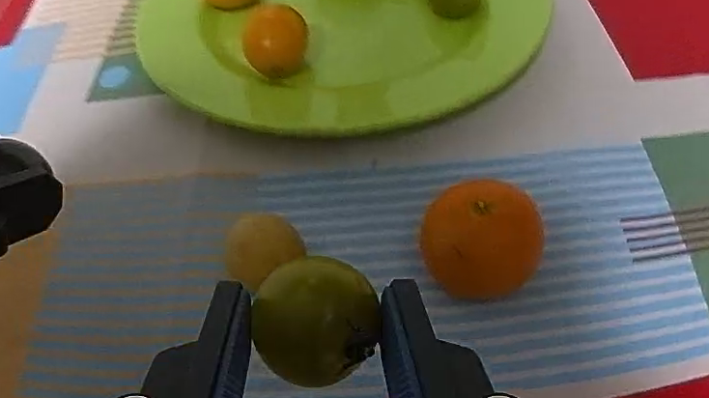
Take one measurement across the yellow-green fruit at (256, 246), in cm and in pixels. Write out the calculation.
True size: about 2.8 cm
Edge pixels: (225, 269), (290, 223)
Size in pixels = sqrt((290 - 225)^2 + (269 - 223)^2) = 80 px
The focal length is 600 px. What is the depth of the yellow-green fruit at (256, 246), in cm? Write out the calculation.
Depth = focal length * true size / size in pixels = 600 * 2.8 / 80 = 21.0 cm
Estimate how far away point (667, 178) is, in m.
0.22
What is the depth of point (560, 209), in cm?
21.6
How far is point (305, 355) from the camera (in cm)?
11.1
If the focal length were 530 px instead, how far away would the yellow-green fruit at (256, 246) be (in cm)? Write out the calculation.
Depth = focal length * true size / size in pixels = 530 * 2.8 / 80 = 18.6 cm
